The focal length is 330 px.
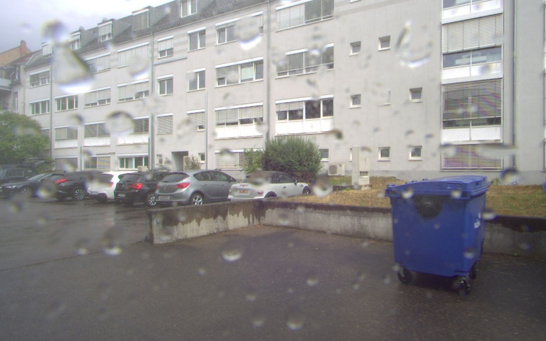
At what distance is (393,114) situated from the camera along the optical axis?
18567mm

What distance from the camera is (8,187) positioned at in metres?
18.8

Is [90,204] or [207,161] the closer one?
[90,204]

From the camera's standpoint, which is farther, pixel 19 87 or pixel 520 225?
pixel 19 87

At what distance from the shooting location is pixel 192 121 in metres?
26.6

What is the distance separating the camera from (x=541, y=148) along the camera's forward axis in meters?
15.1

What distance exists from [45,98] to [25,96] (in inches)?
146

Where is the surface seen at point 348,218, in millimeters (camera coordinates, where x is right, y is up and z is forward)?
(1653, -1011, 7251)

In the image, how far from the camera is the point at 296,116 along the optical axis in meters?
25.5

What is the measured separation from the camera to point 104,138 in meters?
32.5

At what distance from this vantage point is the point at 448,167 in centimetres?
1713

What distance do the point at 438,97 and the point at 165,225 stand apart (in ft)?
52.6

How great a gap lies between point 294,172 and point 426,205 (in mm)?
12697

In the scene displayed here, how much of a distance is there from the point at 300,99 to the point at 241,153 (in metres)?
5.85

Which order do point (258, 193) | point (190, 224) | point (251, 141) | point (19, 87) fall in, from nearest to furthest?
point (190, 224)
point (258, 193)
point (251, 141)
point (19, 87)

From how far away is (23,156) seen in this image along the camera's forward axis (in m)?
31.9

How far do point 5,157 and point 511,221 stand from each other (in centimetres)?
4054

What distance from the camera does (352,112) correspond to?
64.9 ft

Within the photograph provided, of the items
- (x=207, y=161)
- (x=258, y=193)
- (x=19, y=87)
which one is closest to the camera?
(x=258, y=193)

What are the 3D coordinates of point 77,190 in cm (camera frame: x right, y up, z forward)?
(-979, -95, 1713)

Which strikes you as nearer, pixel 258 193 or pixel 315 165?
pixel 258 193

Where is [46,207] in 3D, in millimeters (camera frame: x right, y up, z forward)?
(-8846, -1411, 13407)

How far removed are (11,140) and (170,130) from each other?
17006 mm
